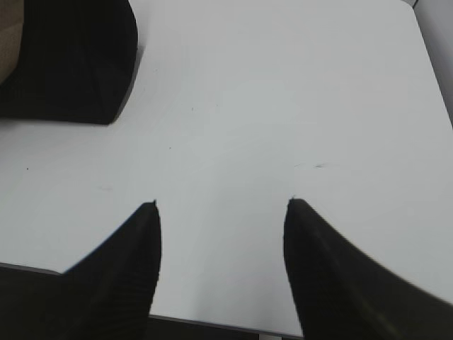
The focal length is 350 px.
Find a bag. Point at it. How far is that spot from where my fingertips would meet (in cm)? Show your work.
Where the fingertips would meet: pixel (224, 230), depth ~ 12.1 cm
Bag: pixel (71, 64), depth ~ 34.9 cm
Forward = object depth - fingertip depth = 34.9 - 12.1 = 22.8 cm
Right of the fingertips ~ -15.5 cm
Down from the fingertips ~ -11.8 cm
Total distance = sqrt(forward**2 + right**2 + down**2) = sqrt(22.8**2 + (-15.5)**2 + (-11.8)**2) = 30.0 cm
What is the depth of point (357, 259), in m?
0.083
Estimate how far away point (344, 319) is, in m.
0.071
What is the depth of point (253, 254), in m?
0.330
